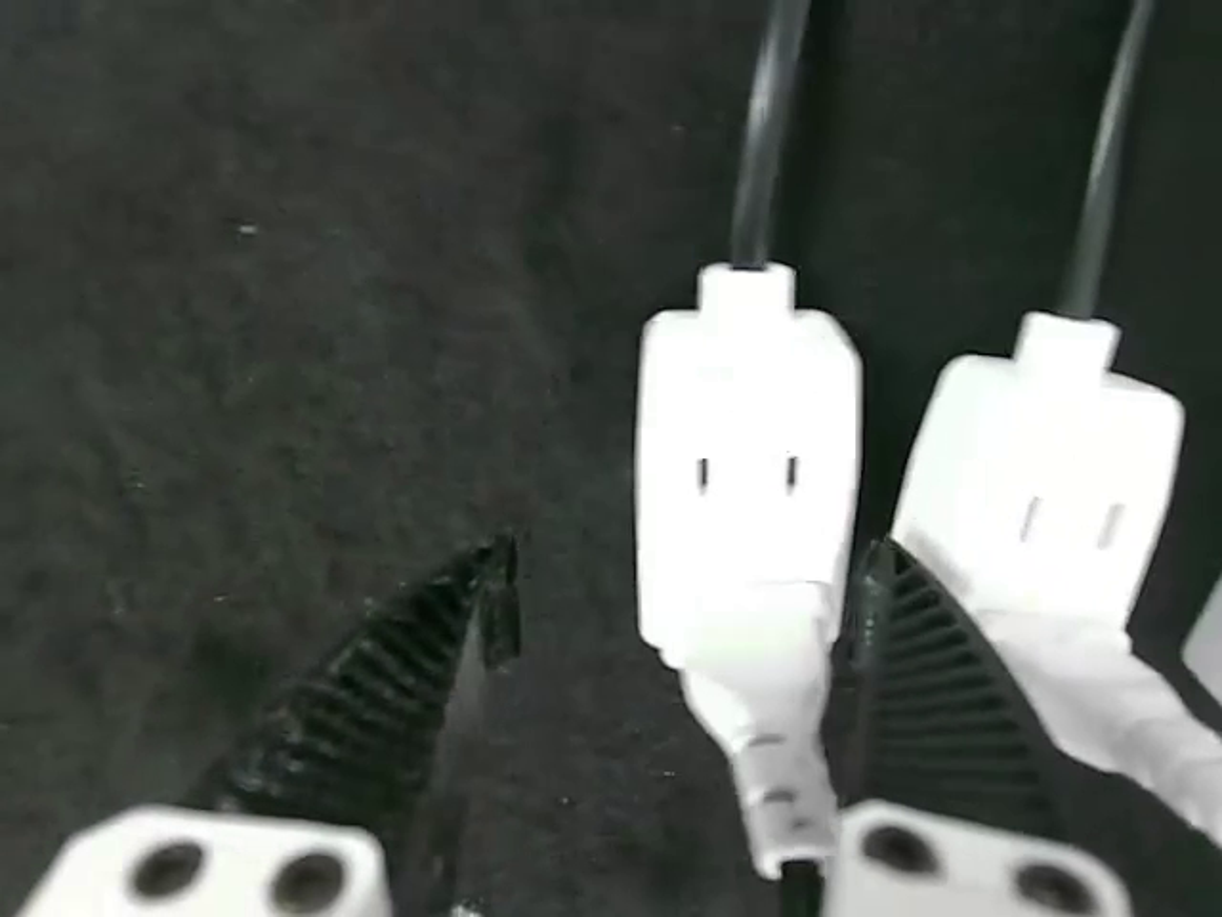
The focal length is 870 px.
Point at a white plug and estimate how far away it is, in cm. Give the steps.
Location: (749, 409)
Endpoints: (638, 567), (845, 573)
Size in pixels = √((845 − 638)² + (573 − 567)²) = 207 px
Real size ≈ 2.9 cm
Distance from the camera = focal length × real size ÷ size in pixels = 870 × 2.9 ÷ 207 = 12.2 cm
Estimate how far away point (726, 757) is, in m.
0.16
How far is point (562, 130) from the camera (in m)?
0.12
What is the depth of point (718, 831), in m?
0.17
